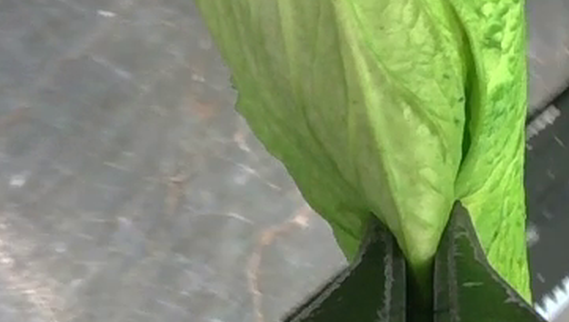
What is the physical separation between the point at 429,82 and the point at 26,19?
1.137 feet

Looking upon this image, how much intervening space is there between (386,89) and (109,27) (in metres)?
0.34

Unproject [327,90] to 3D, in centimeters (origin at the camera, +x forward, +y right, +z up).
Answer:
(11.7, 0.8, 1.2)

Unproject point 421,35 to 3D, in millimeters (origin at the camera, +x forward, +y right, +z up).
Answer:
(110, 23, 21)

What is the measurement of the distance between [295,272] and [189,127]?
11.3cm

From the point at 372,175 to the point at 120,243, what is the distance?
13.02 inches

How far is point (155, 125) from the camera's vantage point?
0.43m

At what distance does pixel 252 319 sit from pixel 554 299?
0.22 m

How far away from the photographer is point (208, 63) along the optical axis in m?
0.43

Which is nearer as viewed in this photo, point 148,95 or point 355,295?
point 355,295

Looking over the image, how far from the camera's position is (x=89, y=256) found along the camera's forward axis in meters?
0.42

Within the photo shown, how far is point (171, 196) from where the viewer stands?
1.415 ft

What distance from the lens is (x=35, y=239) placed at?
41.7 centimetres

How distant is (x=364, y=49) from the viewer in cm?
10.9

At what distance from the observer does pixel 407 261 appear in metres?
0.11

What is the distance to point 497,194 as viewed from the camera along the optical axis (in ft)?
0.45

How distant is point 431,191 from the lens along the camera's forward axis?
115 millimetres

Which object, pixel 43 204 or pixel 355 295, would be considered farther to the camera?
pixel 43 204

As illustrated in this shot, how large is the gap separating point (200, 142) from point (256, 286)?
0.10m

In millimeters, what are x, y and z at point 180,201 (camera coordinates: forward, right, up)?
(433, -59, -24)

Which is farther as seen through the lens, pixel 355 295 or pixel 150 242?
pixel 150 242
